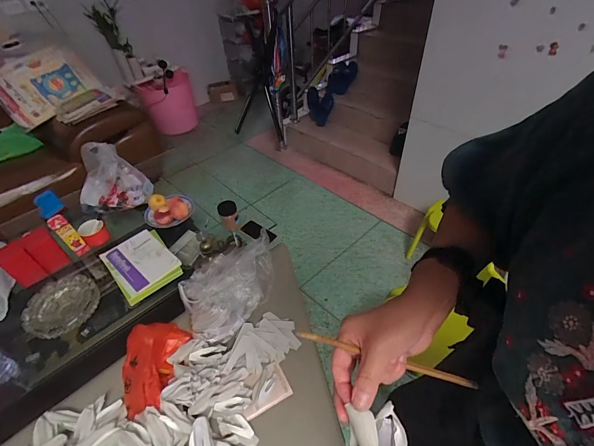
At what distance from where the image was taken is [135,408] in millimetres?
837

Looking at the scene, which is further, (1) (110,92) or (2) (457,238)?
(1) (110,92)

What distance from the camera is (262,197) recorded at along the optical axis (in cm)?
247.4

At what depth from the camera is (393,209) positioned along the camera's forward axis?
222.3 centimetres

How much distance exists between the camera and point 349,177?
108.87 inches

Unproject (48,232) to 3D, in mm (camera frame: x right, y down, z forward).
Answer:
(-943, 38, 1195)

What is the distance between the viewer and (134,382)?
2.730ft

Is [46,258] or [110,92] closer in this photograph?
[46,258]

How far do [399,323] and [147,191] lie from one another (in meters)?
1.589

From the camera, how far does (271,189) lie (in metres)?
2.549

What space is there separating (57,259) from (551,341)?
1528 mm

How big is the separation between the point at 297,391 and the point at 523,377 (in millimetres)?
772

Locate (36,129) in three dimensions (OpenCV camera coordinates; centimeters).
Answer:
(-183.2, -65.8, 222.0)

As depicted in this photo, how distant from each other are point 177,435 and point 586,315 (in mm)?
897

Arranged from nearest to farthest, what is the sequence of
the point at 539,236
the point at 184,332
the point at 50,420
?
the point at 539,236 < the point at 50,420 < the point at 184,332

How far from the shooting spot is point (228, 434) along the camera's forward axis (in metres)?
0.830

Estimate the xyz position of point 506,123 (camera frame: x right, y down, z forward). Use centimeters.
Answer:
(149.0, -70.3, 223.0)

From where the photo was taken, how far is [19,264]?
45.74 inches

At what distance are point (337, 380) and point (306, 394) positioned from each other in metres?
0.696

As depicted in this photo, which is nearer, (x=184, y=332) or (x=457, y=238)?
(x=457, y=238)

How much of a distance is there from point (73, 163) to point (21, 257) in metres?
1.346

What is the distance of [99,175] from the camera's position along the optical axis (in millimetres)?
1590

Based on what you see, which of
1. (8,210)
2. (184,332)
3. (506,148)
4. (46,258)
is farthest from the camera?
(8,210)
